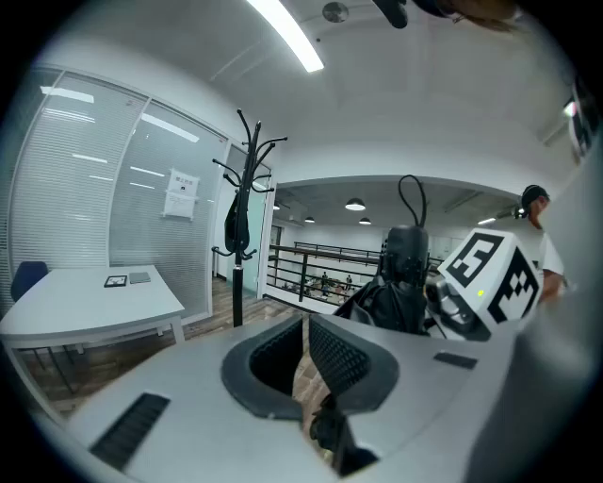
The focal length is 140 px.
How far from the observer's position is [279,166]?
8.131ft

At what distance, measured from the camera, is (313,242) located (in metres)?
4.392

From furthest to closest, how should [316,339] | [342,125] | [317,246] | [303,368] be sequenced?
[317,246] > [342,125] > [303,368] > [316,339]

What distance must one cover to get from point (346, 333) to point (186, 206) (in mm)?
1789

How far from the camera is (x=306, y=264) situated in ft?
7.735

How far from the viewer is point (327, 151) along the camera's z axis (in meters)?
2.053

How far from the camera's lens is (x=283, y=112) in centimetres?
185.8

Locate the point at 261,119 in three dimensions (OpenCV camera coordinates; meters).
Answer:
(-0.678, -2.038, 1.893)

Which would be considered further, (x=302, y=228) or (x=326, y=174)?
(x=302, y=228)

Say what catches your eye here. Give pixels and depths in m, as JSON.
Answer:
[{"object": "coat rack", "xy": [242, 236], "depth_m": 0.637}]

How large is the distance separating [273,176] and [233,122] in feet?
3.681

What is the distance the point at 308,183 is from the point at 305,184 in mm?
57

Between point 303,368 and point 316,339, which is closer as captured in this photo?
point 316,339

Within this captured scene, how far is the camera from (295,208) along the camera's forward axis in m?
4.044

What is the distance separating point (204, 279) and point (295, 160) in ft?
7.698

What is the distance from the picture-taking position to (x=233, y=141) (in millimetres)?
1592

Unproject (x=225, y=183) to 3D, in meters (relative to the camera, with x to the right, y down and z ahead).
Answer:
(-1.718, -1.300, 2.842)

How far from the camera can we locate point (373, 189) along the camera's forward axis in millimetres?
2847
